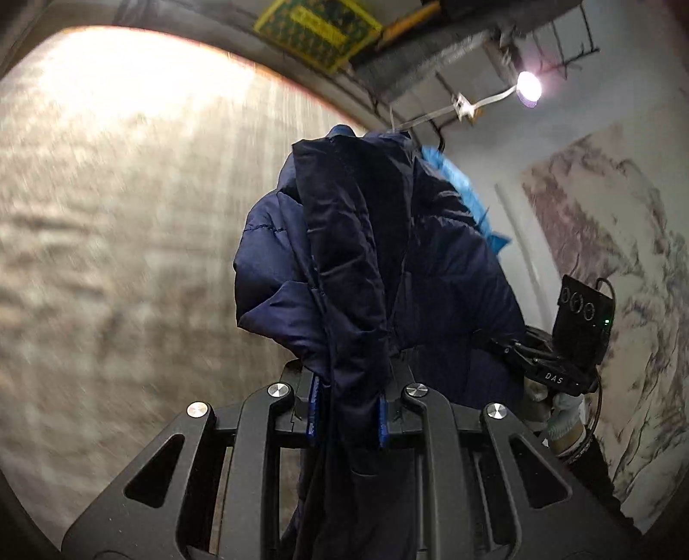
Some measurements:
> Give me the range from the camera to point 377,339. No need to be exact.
about 3 inches
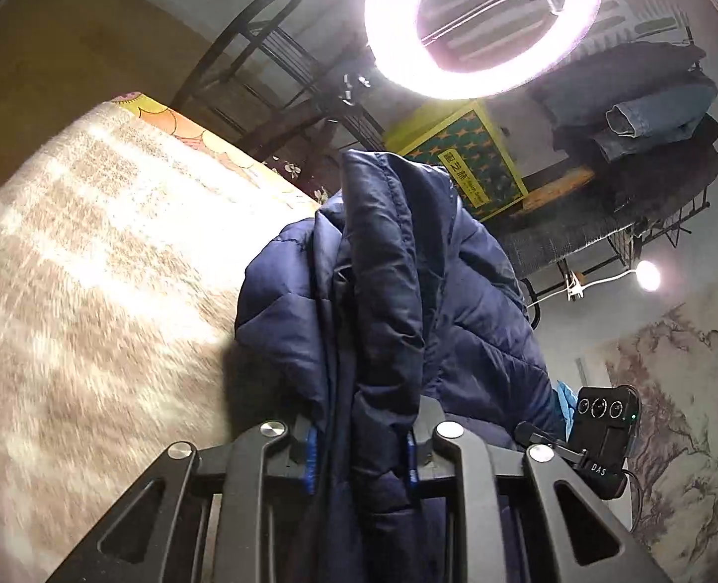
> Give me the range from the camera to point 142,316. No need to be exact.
about 4 inches
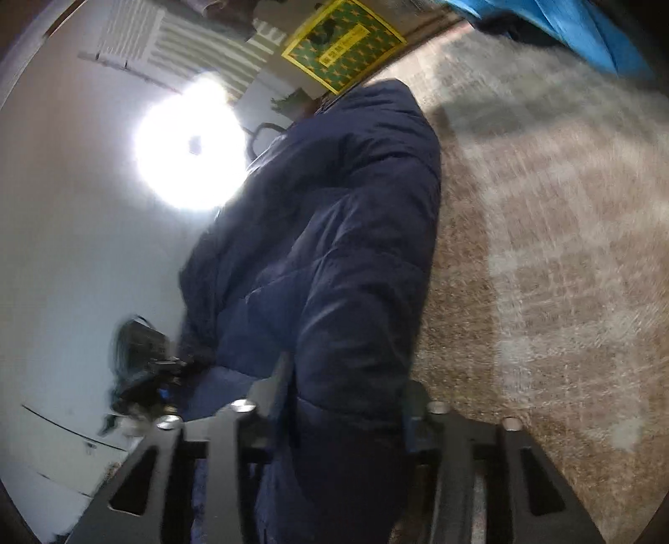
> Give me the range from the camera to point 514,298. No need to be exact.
about 3 inches
